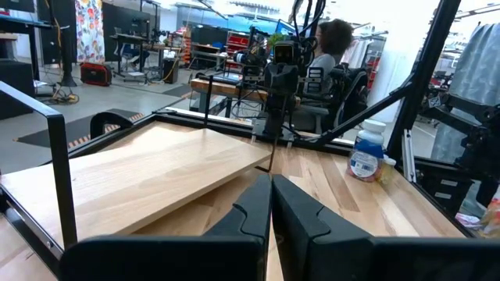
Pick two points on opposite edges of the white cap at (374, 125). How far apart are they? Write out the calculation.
Physical span ≈ 5.2 cm
Edge pixels: (362, 123), (384, 128)
Span in the image = √((384 - 362)² + (128 - 123)²) = 23 px
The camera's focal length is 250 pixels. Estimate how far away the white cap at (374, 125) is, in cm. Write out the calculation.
Depth = focal length × physical span / span in the image = 250 × 5.2 / 23 = 56.5 cm
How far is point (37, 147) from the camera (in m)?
2.181
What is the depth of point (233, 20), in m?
4.904
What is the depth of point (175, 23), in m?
5.073
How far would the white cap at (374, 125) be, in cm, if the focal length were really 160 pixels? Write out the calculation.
Depth = focal length × physical span / span in the image = 160 × 5.2 / 23 = 36.2 cm
